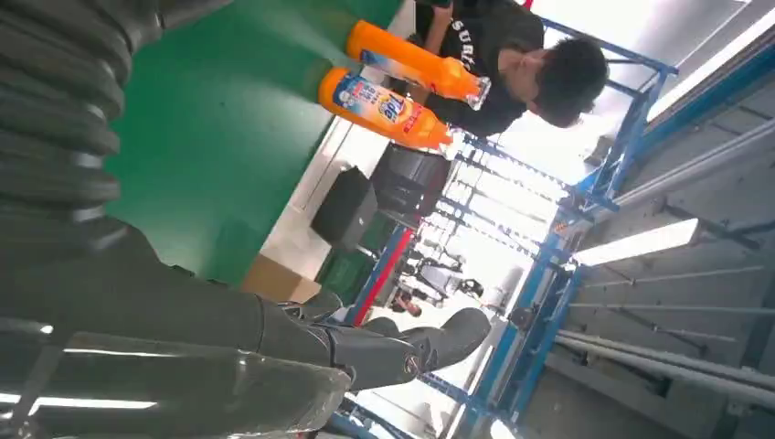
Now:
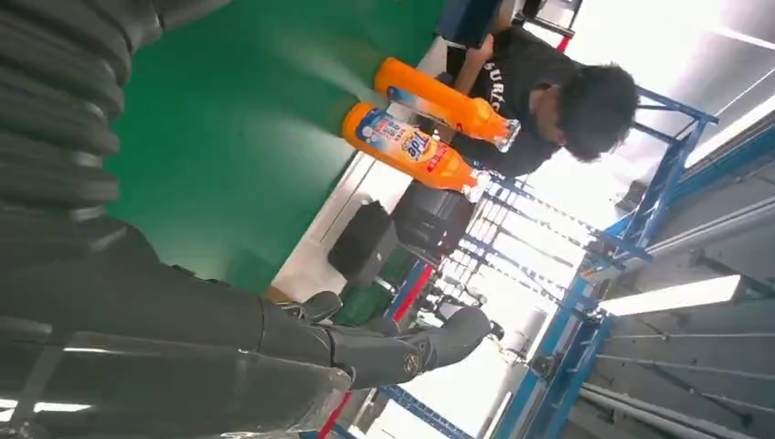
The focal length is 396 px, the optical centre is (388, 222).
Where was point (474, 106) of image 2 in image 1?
[446, 66]
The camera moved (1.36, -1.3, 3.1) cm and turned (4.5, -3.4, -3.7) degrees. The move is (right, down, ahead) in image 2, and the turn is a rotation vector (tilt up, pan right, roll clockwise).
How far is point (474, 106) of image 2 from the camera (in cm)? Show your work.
In image 1: (446, 66)
Lens distortion: small
Corrected for the turn = (446, 66) rotated by (-4.5, 3.4, 3.7) degrees = (477, 104)
Shift in x = 477 − 474 = 3 px, too small to triangulate
Depth by eye ≈ 75.6 cm
